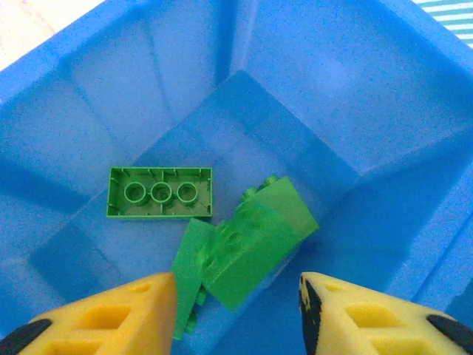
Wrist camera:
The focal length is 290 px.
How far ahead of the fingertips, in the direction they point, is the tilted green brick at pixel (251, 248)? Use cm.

3.8 cm

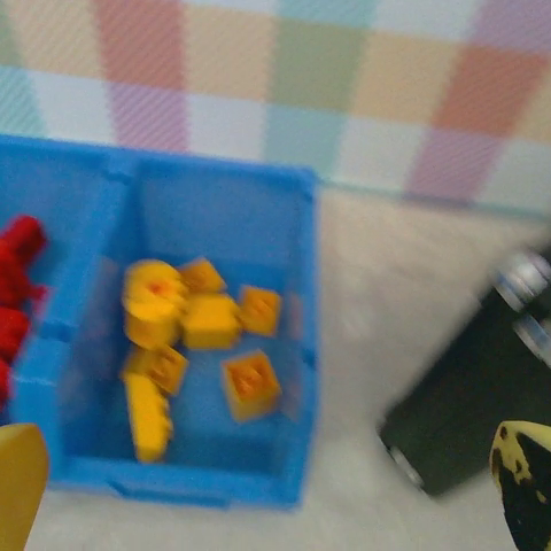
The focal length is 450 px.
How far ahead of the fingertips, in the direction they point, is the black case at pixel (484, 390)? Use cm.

10.2 cm

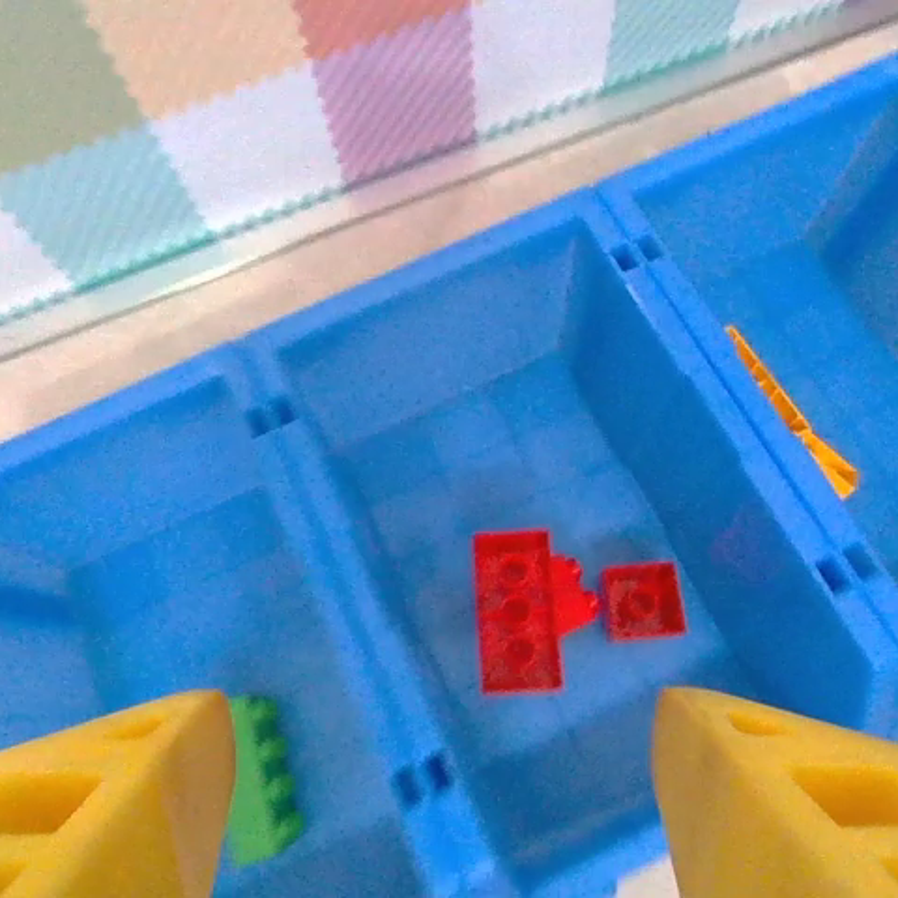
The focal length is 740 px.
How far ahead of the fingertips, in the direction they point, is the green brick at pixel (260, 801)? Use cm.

13.7 cm

